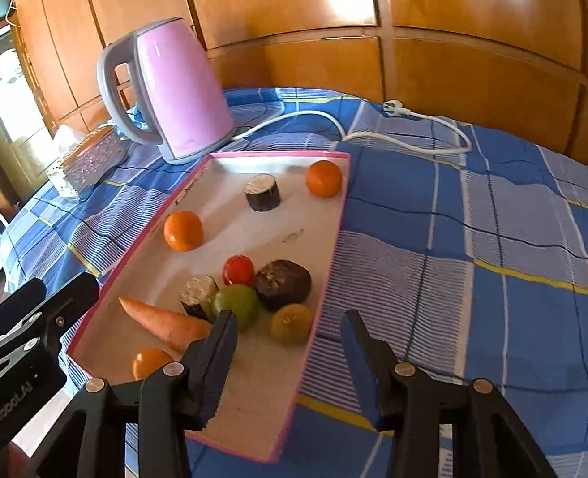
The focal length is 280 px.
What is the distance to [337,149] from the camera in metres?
0.322

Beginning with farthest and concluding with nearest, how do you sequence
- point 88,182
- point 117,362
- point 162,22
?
point 88,182, point 162,22, point 117,362

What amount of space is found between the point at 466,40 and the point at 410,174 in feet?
0.915

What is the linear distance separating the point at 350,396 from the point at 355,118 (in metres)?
0.388

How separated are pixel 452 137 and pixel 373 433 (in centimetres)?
38.2

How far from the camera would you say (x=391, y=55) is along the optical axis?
1.204ft

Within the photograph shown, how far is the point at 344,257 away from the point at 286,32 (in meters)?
0.430

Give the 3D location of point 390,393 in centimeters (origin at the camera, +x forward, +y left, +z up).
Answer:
(6.9, -2.9, -4.6)

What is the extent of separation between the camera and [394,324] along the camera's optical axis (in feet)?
0.583

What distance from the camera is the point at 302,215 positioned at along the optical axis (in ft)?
0.877

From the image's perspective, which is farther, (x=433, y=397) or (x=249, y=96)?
(x=249, y=96)

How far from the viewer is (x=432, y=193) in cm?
26.5

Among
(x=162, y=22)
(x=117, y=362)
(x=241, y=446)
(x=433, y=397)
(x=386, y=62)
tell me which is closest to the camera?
(x=433, y=397)

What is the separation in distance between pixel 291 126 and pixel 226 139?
0.108 metres

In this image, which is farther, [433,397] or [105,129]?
[105,129]

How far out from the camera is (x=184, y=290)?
0.192 meters

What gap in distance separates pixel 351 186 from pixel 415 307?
155 millimetres

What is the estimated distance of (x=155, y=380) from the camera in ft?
0.213

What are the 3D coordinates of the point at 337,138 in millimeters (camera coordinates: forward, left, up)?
(373, -63, 144)

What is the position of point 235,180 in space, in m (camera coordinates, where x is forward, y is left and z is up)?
(0.331, 0.072, 0.073)

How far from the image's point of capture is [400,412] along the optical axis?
62mm

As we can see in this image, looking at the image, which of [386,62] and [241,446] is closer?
[241,446]

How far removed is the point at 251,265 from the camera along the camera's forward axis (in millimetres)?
211
